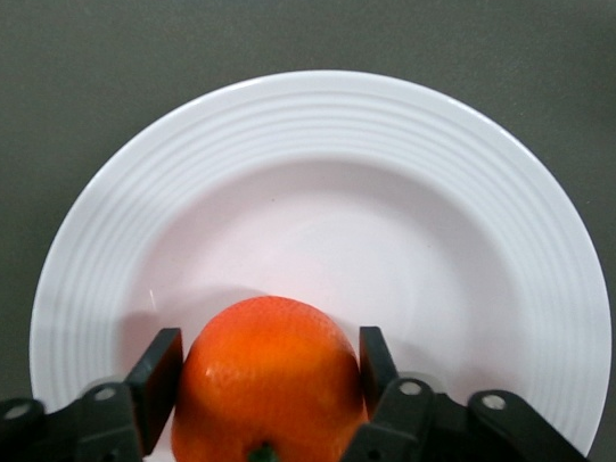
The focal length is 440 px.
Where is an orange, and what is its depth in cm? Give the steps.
Pixel: (268, 378)
Endpoints: (180, 381), (359, 381)
Apparent size = 359 − 180 = 179 px
Actual size ≈ 5.7 cm
Distance = focal length × actual size ÷ apparent size = 440 × 5.7 ÷ 179 = 14.0 cm
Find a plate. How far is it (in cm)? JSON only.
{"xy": [318, 128], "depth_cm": 16.5}
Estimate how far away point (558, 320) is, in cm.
17.6
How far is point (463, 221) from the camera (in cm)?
17.6
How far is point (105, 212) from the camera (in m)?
0.163
